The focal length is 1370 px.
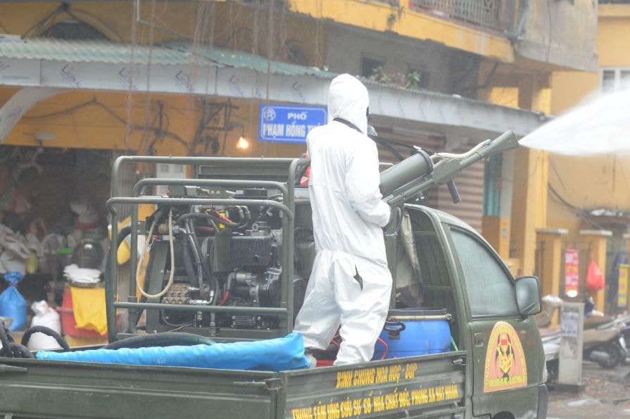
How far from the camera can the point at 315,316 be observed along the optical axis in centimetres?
712

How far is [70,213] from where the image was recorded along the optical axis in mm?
17277

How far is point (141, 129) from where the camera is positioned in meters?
16.6

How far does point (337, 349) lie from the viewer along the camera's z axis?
24.9 feet

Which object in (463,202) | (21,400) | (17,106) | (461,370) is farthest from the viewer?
(463,202)

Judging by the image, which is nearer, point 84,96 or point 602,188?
point 84,96

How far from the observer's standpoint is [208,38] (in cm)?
1610

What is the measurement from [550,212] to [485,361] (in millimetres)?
19629

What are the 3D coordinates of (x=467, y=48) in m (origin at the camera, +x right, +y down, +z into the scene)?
(2.21, -2.33, 19.82)

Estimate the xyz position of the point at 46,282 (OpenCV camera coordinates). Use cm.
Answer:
(-329, 89, 1691)

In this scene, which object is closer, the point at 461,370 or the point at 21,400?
the point at 21,400

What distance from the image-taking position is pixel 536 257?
81.6 feet

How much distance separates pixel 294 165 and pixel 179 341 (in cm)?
105

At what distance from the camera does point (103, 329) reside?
1597 cm

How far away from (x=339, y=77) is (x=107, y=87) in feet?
24.8

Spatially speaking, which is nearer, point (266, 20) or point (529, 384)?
point (529, 384)

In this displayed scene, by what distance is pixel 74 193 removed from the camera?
17.3 meters

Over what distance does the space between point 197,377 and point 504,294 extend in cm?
301

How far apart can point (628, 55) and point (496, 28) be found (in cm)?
800

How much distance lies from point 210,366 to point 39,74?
8.64m

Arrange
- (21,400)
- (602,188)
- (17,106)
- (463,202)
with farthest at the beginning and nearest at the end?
1. (602,188)
2. (463,202)
3. (17,106)
4. (21,400)

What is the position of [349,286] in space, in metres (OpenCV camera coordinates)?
(0.17, 0.39, 6.94)

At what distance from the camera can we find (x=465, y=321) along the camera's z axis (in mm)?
7775
